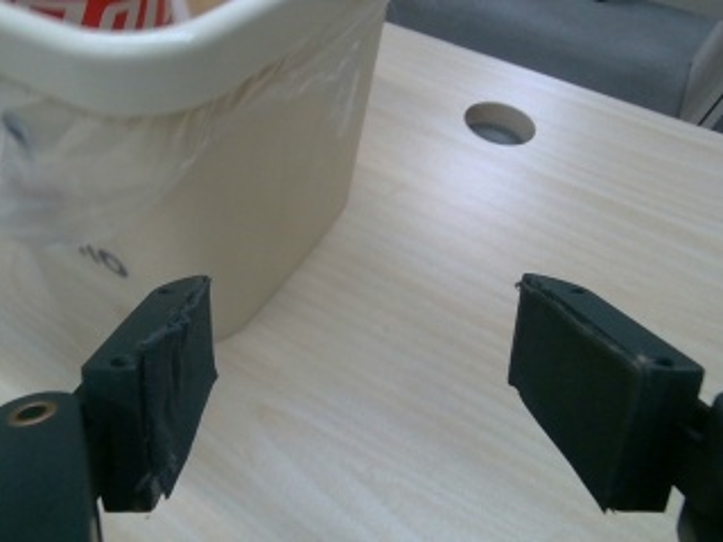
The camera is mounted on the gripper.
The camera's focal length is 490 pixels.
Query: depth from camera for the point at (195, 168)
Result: around 14.0 cm
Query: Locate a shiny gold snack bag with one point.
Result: not in frame
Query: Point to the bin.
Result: (213, 170)
